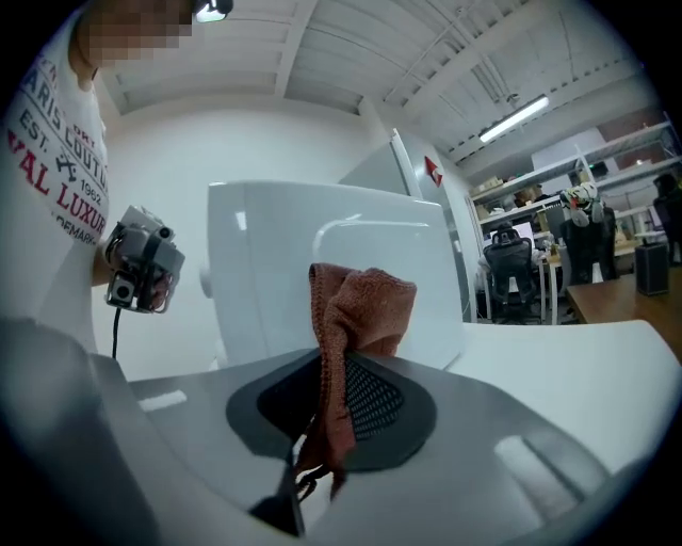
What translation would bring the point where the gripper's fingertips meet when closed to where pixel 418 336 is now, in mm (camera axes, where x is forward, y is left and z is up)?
(61, -99, -24)

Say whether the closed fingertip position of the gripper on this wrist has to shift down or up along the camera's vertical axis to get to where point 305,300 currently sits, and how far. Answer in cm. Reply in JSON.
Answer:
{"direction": "up", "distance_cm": 3.0}

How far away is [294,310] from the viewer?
0.111 meters

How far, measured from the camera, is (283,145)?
3.394 ft

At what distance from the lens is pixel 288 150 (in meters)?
1.045

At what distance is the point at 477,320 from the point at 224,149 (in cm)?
339.2

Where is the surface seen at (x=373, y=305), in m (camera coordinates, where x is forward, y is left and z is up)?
(0.100, -0.022, -0.023)

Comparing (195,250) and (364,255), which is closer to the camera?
(364,255)

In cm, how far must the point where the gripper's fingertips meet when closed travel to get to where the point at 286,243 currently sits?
7.9

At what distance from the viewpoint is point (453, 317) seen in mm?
208

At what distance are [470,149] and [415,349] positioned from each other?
3.802 meters

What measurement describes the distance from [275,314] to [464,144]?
151.38 inches

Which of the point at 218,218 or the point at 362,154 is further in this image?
the point at 362,154

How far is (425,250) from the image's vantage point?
0.608ft

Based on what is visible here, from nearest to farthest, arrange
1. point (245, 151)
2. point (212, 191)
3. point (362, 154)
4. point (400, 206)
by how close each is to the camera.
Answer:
1. point (212, 191)
2. point (400, 206)
3. point (245, 151)
4. point (362, 154)

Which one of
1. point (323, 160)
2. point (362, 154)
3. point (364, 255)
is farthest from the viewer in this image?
point (362, 154)

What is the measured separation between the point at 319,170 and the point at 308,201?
1.239 m

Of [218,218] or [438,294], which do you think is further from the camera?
[438,294]

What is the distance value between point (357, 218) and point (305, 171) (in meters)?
1.188

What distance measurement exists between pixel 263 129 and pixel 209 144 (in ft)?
1.444

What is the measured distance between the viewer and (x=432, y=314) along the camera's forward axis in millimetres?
182

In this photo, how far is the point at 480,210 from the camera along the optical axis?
7.043ft

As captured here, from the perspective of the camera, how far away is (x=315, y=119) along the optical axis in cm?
120.2

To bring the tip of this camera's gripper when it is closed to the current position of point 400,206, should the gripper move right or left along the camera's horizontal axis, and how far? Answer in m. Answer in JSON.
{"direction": "right", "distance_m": 0.078}

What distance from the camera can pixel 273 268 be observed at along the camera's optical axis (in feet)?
0.352

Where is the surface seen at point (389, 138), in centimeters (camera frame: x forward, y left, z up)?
(123.6, -47.9, 124.1)

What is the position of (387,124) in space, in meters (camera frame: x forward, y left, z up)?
(1.271, -0.494, 1.476)
